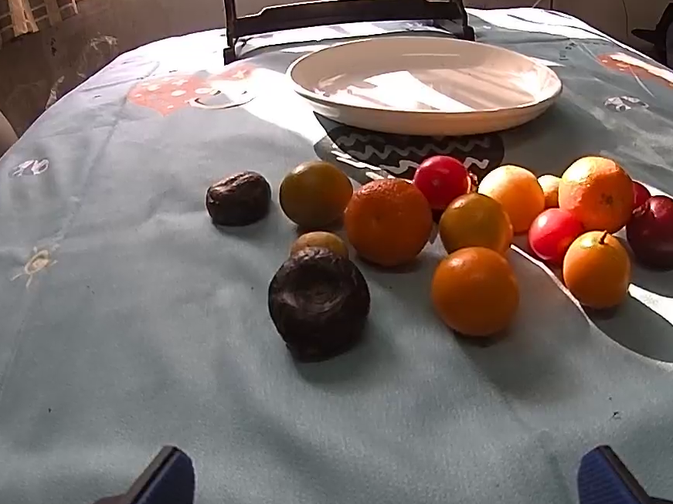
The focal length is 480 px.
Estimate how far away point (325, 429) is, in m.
0.172
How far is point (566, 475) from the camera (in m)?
0.144
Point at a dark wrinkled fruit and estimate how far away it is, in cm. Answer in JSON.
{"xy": [319, 303], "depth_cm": 19.9}
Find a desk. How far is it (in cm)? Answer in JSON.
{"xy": [199, 410], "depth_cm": 18.3}
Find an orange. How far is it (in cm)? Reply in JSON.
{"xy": [474, 291], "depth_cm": 19.6}
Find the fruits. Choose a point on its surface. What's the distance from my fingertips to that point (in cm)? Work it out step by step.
Where the fingertips would meet: pixel (383, 438), depth ≈ 13.1 cm
Fruits: pixel (461, 232), depth ≈ 22.6 cm
Ahead = object depth - fingertip depth = 22.6 - 13.1 = 9.5 cm
Right of the fingertips ≈ 3.8 cm
Down from the fingertips ≈ -7.4 cm
Straight-line distance = sqrt(ahead^2 + right^2 + down^2) = sqrt(9.5^2 + 3.8^2 + (-7.4)^2) = 12.6 cm
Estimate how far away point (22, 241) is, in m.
0.282
